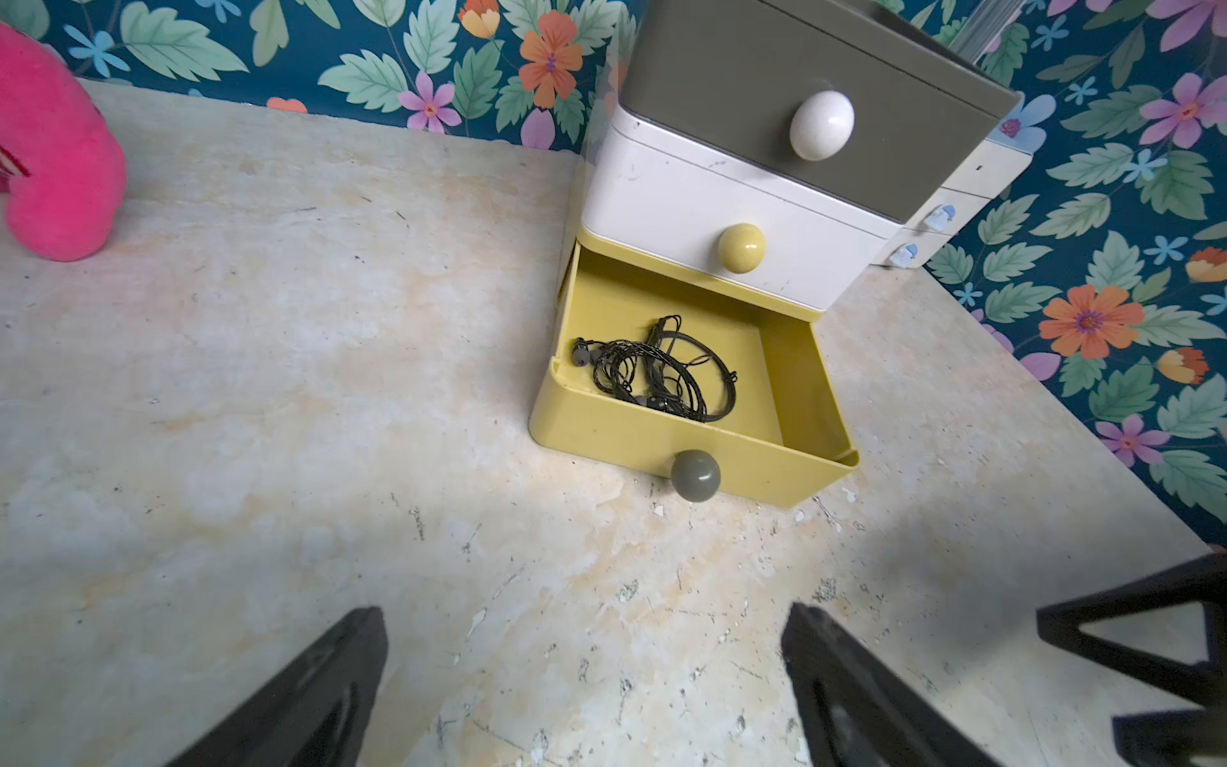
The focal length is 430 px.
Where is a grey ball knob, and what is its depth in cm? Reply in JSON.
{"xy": [696, 470], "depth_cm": 24.5}
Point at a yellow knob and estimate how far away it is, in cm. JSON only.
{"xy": [743, 243], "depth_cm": 26.3}
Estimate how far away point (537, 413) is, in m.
0.25
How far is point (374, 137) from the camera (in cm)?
40.8
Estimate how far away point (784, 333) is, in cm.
36.0
